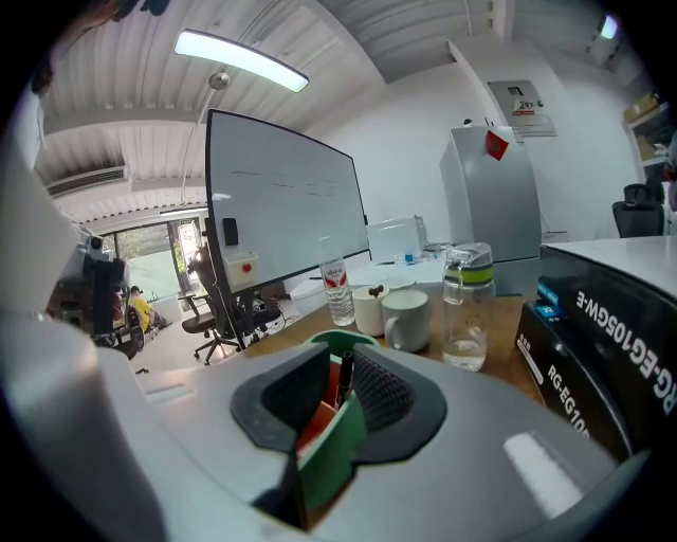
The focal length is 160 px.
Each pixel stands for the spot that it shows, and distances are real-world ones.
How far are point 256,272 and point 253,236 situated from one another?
0.20 meters

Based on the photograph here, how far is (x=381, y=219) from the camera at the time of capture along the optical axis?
5.715ft

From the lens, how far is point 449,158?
890 mm

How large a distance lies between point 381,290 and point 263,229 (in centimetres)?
64.4

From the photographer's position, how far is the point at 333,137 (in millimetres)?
1850

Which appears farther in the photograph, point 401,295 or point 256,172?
point 256,172

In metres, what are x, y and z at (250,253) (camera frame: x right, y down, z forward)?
(-0.369, -0.060, 0.597)

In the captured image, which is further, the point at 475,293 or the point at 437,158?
the point at 437,158

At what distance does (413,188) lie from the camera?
1.45 metres

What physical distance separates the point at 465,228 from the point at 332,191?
3.201 ft

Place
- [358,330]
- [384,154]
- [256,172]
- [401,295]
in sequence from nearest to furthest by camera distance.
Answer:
[401,295] → [358,330] → [256,172] → [384,154]

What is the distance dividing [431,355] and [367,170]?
1.96m

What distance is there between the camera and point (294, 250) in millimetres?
840

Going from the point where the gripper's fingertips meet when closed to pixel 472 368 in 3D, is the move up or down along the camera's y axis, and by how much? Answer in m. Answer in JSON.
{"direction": "down", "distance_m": 0.094}

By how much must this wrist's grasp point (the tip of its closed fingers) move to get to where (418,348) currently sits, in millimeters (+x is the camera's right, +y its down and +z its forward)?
(145, 90, 143)

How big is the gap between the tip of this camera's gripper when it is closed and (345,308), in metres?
0.29

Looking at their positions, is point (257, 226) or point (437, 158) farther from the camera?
point (437, 158)

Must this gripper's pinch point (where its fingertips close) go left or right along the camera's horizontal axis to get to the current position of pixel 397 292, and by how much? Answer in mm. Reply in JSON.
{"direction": "right", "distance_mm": 117}

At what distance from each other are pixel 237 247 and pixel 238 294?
0.20 metres

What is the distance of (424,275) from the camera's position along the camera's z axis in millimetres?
585

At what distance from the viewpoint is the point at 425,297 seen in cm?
25.2

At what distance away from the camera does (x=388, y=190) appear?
5.287 feet

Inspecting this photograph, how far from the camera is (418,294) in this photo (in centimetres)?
27.2

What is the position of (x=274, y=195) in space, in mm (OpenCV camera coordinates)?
(-344, -379, 751)

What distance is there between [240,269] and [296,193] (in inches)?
22.34

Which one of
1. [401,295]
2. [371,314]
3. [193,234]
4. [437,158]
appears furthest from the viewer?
[193,234]

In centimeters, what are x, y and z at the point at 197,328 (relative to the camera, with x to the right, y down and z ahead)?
(-157.8, 66.6, 134.0)
